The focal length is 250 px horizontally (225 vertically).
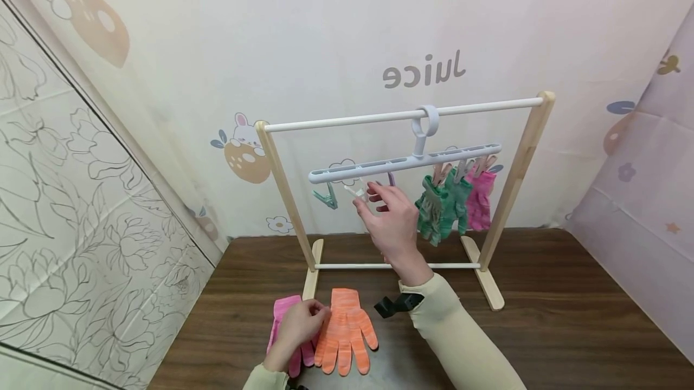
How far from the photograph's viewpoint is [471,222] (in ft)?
1.939

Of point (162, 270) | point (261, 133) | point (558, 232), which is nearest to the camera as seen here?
point (261, 133)

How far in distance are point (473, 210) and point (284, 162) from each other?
1.548 feet

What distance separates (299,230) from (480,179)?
407 millimetres

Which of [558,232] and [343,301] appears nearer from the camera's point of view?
[343,301]

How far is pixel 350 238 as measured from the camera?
0.791 m

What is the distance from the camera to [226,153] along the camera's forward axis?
0.641 meters

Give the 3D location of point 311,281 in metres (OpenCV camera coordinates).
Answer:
(-0.070, 0.248, 0.657)

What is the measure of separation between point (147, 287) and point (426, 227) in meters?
0.607

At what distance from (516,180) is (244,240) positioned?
0.755m

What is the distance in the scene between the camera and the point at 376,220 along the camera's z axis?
1.237 ft

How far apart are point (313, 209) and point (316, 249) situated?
0.444 feet

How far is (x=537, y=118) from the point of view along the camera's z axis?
0.367 metres

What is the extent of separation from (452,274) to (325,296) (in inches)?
12.78

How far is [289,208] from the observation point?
53.3cm

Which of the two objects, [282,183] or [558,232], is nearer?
[282,183]

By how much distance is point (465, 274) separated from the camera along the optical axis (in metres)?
0.627

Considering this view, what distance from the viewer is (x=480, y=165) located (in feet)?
1.652

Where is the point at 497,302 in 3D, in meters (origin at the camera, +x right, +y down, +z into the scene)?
(0.347, 0.257, 0.549)

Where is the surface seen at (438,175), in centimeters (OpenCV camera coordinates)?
(19.0, -4.2, 47.8)

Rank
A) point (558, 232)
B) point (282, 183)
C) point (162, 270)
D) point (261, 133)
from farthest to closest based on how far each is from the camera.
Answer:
point (558, 232) > point (162, 270) > point (282, 183) > point (261, 133)

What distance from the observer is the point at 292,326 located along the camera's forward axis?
0.479 meters

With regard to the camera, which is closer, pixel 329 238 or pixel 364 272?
pixel 364 272
